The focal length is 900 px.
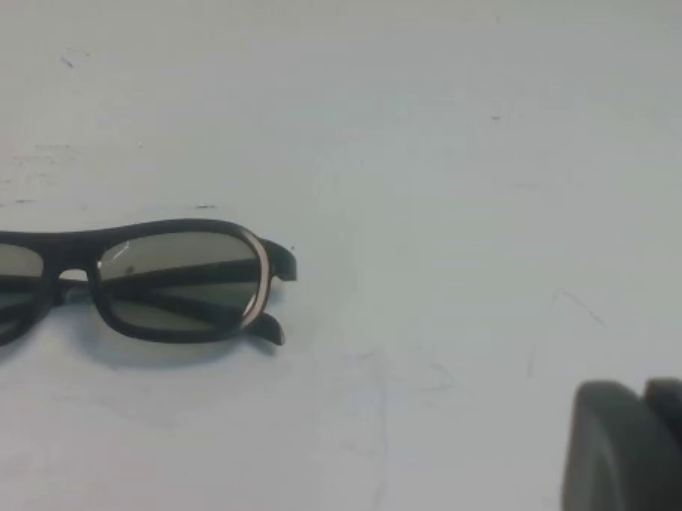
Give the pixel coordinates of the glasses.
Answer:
(77, 290)

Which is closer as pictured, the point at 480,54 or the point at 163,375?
the point at 163,375

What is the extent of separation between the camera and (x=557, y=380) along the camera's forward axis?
0.310 metres

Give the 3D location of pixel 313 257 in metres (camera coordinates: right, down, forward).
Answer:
(-0.011, 0.001, 0.351)

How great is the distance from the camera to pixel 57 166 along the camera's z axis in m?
0.390

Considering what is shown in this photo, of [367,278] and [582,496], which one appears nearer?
[582,496]

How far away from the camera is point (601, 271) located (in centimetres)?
35.1

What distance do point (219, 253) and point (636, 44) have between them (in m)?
0.264

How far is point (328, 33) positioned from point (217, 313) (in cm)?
21.2

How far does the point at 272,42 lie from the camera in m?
0.469

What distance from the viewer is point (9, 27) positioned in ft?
1.586

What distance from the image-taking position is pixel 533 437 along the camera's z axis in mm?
292

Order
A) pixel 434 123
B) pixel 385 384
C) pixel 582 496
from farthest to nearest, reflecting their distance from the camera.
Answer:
pixel 434 123
pixel 385 384
pixel 582 496

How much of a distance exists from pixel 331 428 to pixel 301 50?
0.236 metres

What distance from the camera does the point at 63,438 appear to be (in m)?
0.284

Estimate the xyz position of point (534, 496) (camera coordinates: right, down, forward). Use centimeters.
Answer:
(5.8, 7.3, 27.6)

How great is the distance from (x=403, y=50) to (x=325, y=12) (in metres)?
0.055

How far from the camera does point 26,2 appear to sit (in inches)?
19.86
